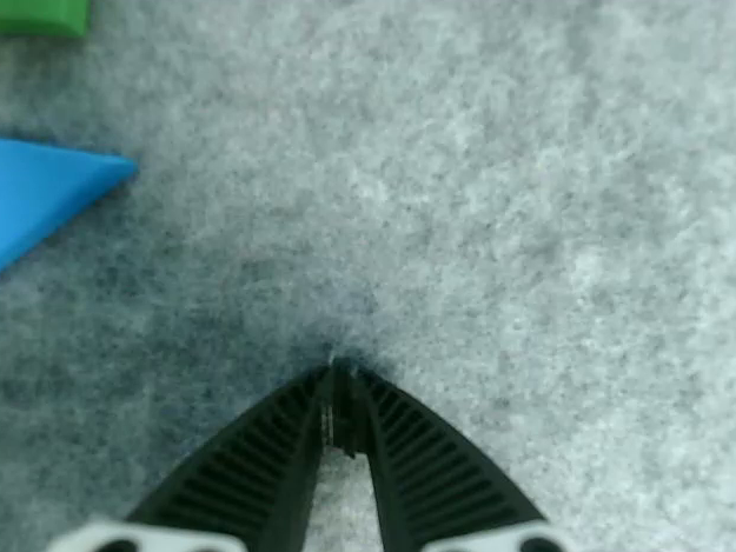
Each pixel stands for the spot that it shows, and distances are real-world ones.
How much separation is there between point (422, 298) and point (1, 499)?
0.105 m

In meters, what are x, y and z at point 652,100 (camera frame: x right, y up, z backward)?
(0.060, 0.037, -0.110)

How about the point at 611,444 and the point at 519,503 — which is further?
the point at 611,444

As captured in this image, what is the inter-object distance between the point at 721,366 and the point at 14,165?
0.501 feet

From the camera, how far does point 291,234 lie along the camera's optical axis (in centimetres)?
11.5

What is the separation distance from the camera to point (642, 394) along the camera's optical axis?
114 millimetres

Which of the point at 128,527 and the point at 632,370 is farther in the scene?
the point at 632,370

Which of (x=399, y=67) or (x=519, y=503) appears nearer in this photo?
(x=519, y=503)

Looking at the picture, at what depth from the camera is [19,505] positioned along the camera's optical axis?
0.121 metres

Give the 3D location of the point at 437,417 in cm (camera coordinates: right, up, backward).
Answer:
(1.3, -2.7, -10.0)

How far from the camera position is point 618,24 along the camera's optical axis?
0.357ft

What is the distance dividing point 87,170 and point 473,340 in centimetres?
8.7

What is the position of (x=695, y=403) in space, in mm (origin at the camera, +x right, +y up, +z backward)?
(71, -28, -114)

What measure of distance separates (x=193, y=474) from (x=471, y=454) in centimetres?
4.6

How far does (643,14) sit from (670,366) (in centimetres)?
7.4

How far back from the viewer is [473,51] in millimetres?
110

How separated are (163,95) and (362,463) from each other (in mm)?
89

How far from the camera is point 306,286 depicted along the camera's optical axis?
11.5cm

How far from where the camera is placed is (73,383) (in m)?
0.118

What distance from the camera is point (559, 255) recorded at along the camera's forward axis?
113mm

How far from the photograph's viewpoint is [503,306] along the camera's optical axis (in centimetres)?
11.5
